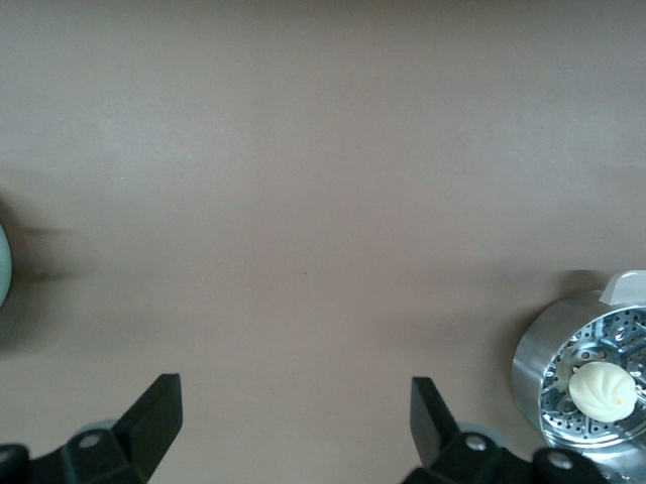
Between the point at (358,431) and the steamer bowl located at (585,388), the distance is 0.32 meters.
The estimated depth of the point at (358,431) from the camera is 0.57 meters.
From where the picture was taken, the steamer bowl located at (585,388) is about 0.53 meters away.
